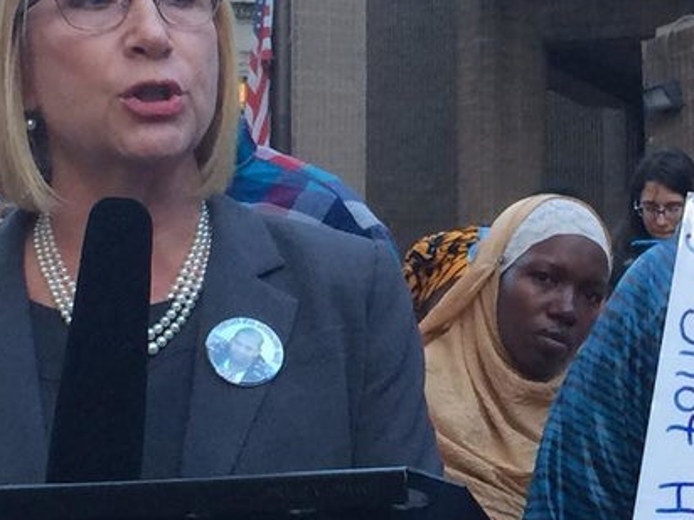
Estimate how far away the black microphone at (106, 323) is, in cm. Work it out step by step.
Opposite edges: (111, 198), (93, 482)
Actual size across the line of sight ≈ 26.8 cm
Size in the image = √((111 - 93)² + (482 - 198)²) = 285 px
Focal length ≈ 1780 px
Distance = focal length × actual size / size in the image = 1780 × 26.8 / 285 = 167.4 cm
